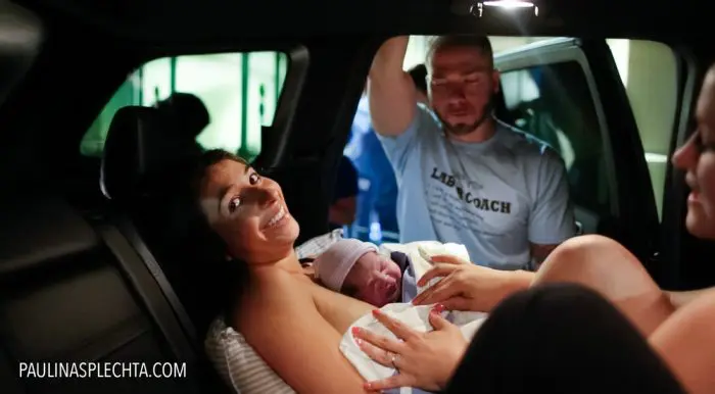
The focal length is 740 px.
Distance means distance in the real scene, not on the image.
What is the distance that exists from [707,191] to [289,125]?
731mm

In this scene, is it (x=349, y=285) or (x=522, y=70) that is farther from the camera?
(x=522, y=70)

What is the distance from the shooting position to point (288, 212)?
1.20m

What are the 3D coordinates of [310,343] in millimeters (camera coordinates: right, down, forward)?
(-67, 206, 1032)

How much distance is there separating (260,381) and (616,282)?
0.50m

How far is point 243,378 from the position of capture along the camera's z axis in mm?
1044

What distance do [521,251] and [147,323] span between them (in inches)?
29.0

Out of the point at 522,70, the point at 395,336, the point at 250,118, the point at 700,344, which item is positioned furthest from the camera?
the point at 522,70

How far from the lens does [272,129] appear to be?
1.33m

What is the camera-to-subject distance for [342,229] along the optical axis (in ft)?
4.59

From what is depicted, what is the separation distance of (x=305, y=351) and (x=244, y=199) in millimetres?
255

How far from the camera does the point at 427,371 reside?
0.99 meters

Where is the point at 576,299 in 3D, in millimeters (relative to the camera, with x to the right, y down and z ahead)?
(196, 92, 658)

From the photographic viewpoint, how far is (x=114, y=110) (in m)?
1.09

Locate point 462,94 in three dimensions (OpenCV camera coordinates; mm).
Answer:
(206, -202, 1449)

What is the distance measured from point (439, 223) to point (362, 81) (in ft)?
1.03

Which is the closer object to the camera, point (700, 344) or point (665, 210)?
point (700, 344)

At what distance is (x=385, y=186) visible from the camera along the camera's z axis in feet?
5.46

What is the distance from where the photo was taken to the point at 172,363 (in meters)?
1.03

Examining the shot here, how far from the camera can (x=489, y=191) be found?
4.69 ft

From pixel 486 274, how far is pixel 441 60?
470mm

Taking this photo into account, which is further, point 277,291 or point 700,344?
point 277,291

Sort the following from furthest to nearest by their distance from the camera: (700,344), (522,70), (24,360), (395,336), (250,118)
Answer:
(522,70), (250,118), (395,336), (24,360), (700,344)
